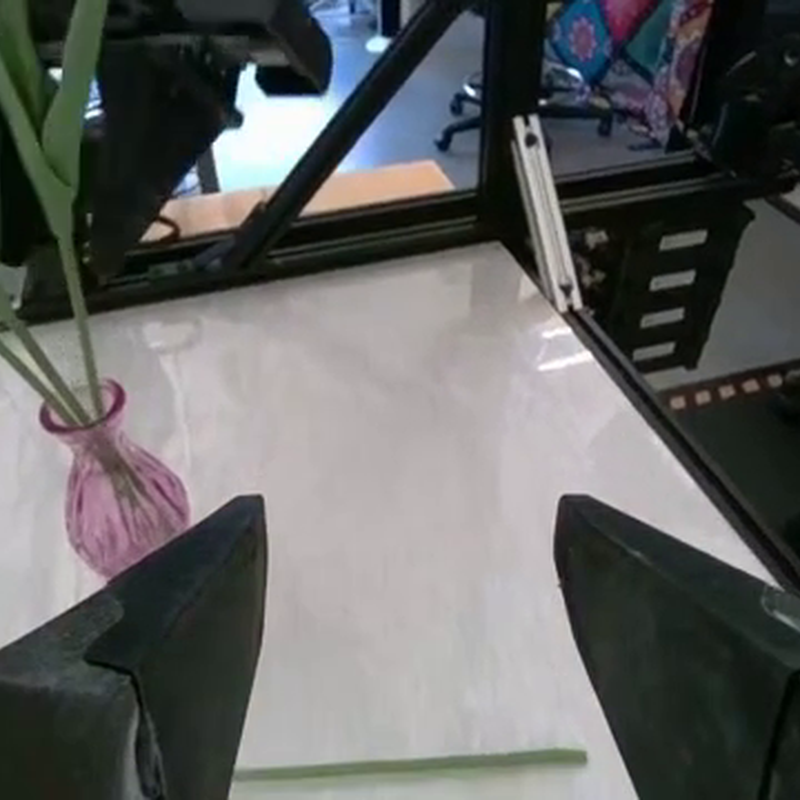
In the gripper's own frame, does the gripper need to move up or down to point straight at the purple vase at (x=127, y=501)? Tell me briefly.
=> The gripper should go down.
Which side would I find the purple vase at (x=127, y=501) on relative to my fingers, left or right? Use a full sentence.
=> Relative to the gripper, the purple vase at (x=127, y=501) is on the left.
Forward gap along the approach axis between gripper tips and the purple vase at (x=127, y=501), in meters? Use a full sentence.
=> The gripper's remaining advance to be level with the purple vase at (x=127, y=501) is 0.197 m.
